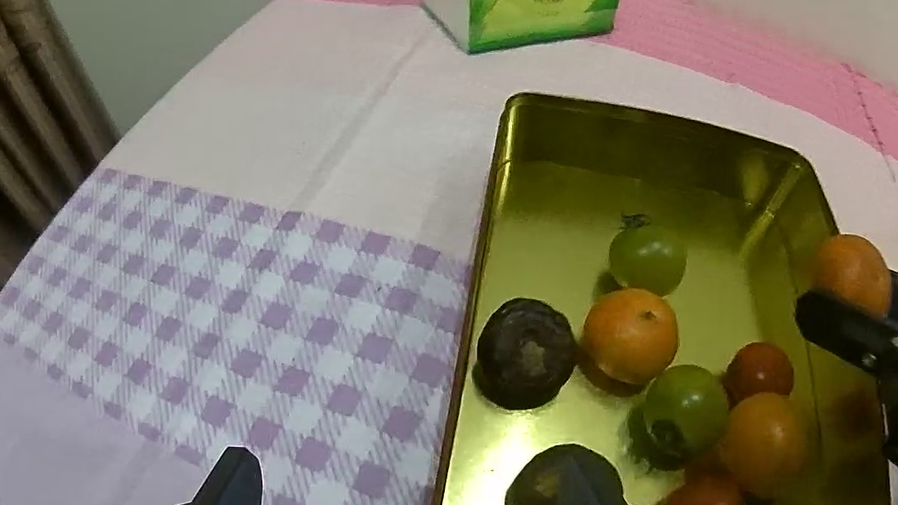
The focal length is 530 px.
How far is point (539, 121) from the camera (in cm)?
25.2
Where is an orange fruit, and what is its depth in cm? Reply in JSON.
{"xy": [629, 337], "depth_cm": 19.1}
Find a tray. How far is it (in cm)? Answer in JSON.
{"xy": [572, 164], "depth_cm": 27.3}
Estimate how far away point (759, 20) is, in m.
0.372
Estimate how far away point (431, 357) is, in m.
0.224
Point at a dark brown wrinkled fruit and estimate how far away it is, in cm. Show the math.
Pixel: (525, 349)
Edge pixels: (484, 326), (562, 384)
Apparent span = √((562 - 484)² + (384 - 326)²) = 97 px
True span ≈ 3.8 cm
Distance from the camera = focal length × true span / apparent span = 530 × 3.8 / 97 = 20.8 cm
